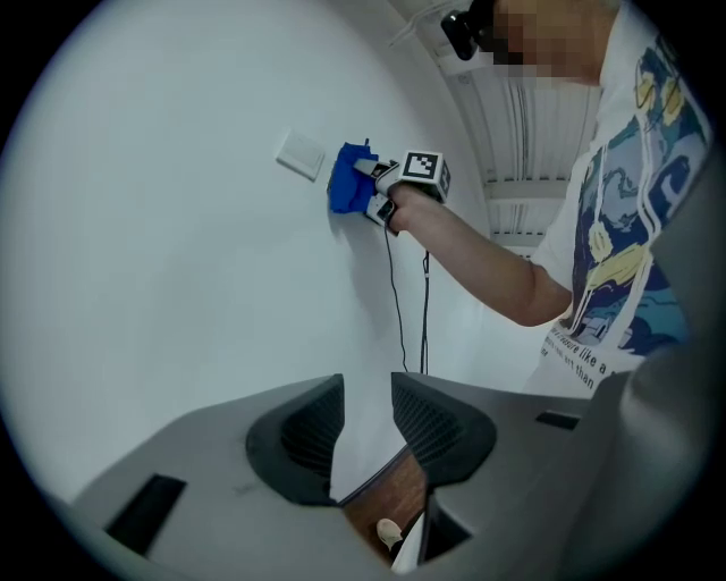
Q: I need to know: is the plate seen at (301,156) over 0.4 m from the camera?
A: No
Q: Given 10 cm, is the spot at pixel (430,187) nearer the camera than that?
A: No
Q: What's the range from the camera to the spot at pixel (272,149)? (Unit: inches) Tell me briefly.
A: The range from the camera to the spot at pixel (272,149) is 9.3 in.
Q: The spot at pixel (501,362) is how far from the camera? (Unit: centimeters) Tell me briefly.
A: The distance from the camera to the spot at pixel (501,362) is 189.6 cm.
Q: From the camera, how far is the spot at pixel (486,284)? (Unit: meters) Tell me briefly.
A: The camera is separated from the spot at pixel (486,284) by 0.243 m.
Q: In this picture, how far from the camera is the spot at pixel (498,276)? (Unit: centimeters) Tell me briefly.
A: The spot at pixel (498,276) sits 23.0 cm from the camera.
